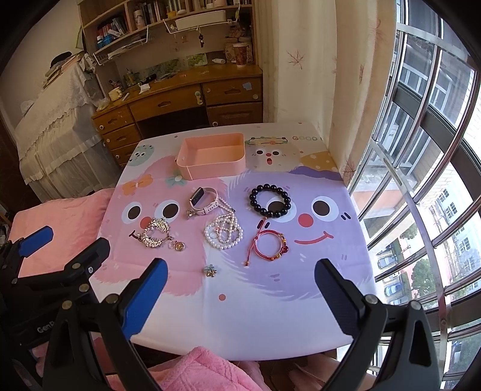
Operator: Looking at the picture, what's the actual width of the pink tray at (212, 156) (mm)?
Robot: Approximately 193 millimetres.
Operator: Let me know the depth of the rhinestone clip at (155, 233). Use mm.
Robot: Approximately 385 millimetres.
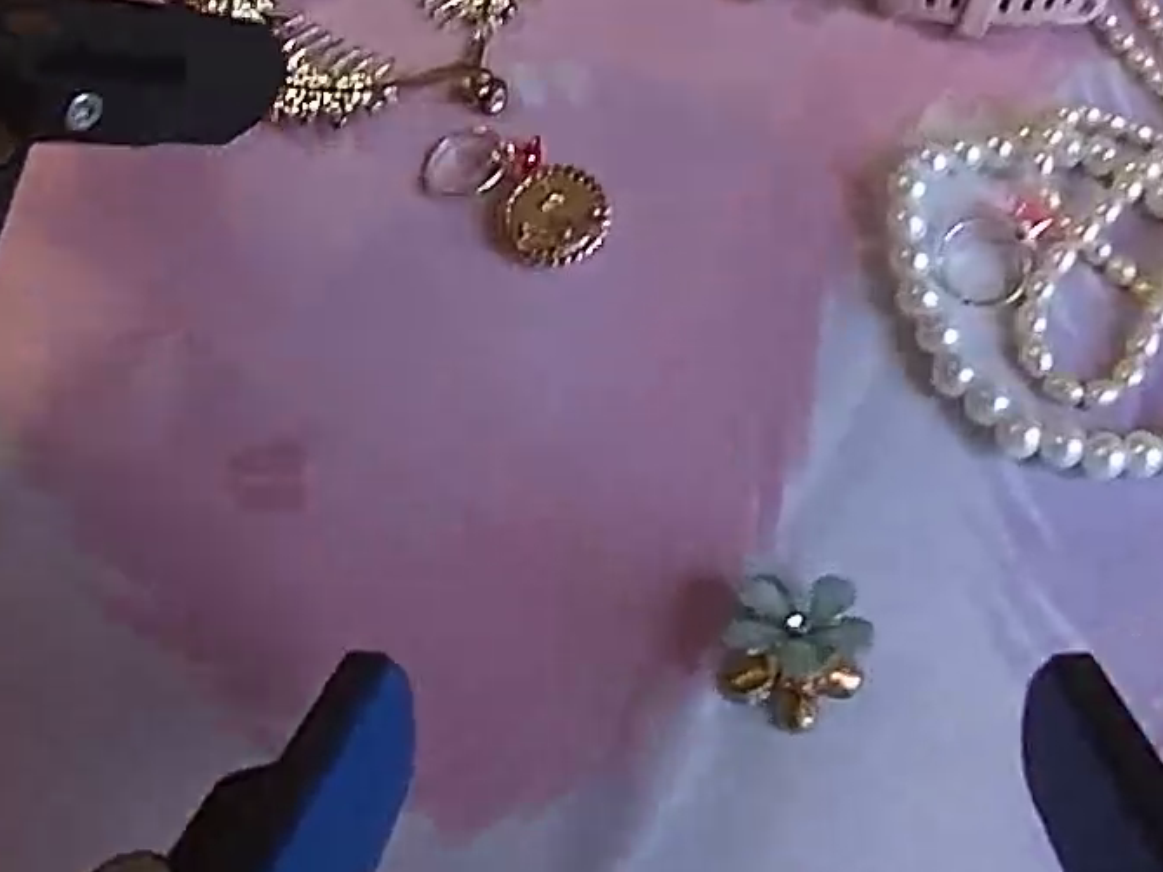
Operator: Looking at the picture, what's the actual width of the blue flower brooch at (795, 647) (mm)?
Robot: Approximately 22 millimetres.
Operator: Let me know the depth of the blue flower brooch at (795, 647). Use mm.
Robot: Approximately 156 millimetres.
